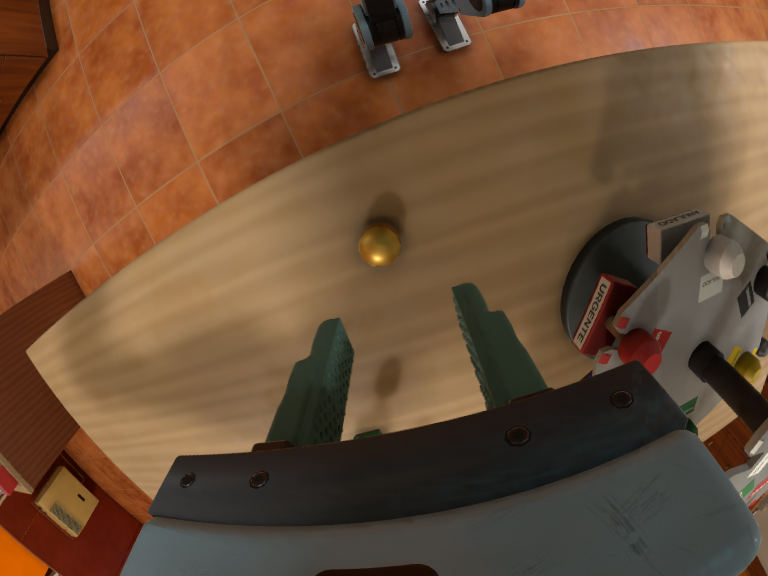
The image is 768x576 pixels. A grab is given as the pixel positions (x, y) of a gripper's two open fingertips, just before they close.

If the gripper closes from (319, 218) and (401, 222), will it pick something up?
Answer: No

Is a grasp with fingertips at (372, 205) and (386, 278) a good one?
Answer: Yes

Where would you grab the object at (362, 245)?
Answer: [[345, 240], [414, 245]]

